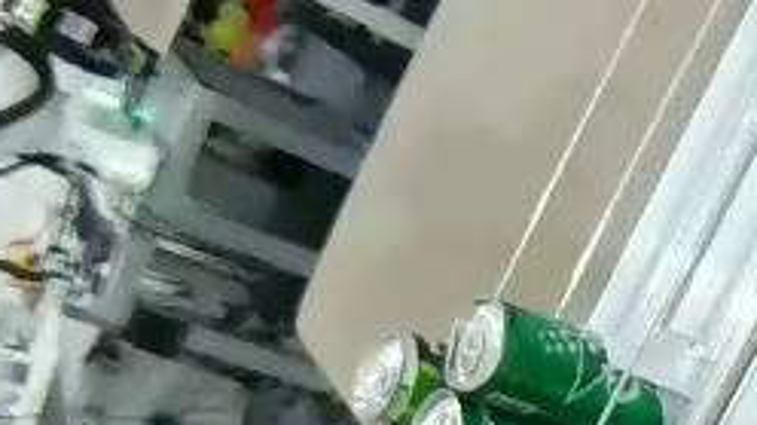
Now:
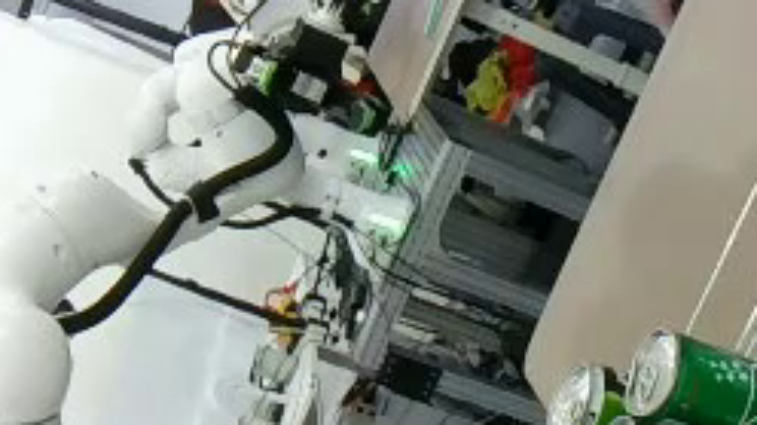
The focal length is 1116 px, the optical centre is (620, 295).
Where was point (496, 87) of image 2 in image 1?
[241, 28]
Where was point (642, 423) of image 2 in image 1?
[465, 398]
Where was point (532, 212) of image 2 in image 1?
[280, 159]
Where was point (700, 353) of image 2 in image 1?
[528, 323]
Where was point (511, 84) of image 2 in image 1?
[256, 25]
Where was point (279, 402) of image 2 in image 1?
[23, 361]
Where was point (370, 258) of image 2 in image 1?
[115, 208]
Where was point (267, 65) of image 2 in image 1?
[36, 5]
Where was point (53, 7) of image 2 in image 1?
out of view
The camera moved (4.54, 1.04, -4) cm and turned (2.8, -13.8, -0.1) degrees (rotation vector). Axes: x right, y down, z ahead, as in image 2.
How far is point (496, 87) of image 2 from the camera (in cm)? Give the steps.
Same point in image 1: (241, 28)
Lens distortion: too large to triangulate
Depth ~ 405.4 cm
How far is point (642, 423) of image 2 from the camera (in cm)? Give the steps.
Same point in image 1: (465, 398)
Lens distortion: small
With the camera's turn undone = (465, 398) rotated by (-2.8, 13.8, 0.1) degrees = (735, 453)
Disparity in x = 735 - 642 = 93 px
Pixels from centre = 735 - 620 = 115 px
Depth = (focal length * move right - pixels from centre * move ahead) / disparity = (1116 * 4.54 - 115 * (-4)) / 93 = (5066.64 - (-460)) / 93 = 5526.64 / 93 = 59.4 cm
